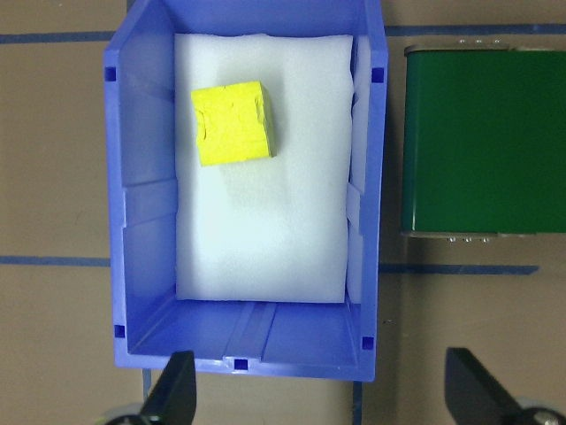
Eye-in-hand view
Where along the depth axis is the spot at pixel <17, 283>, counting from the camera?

47.0 centimeters

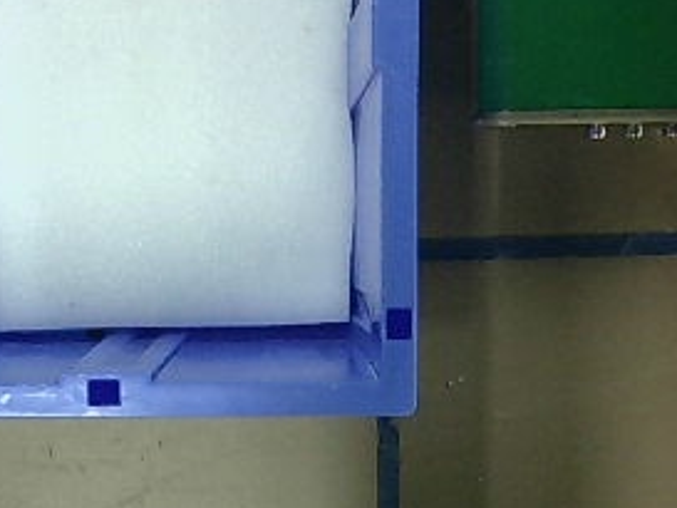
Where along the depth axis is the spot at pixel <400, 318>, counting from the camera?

36.4 centimeters

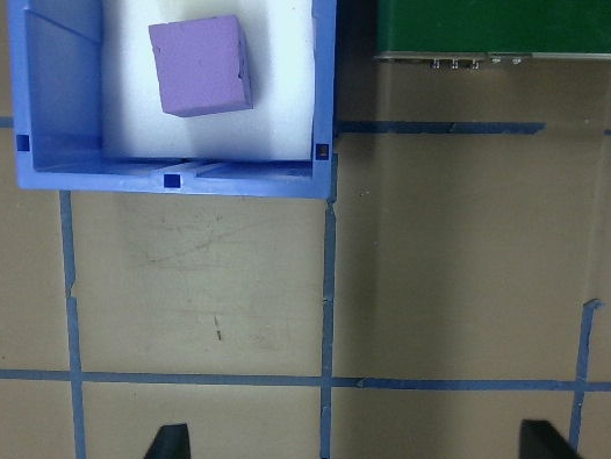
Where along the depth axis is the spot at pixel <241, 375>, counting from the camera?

51.0 centimeters

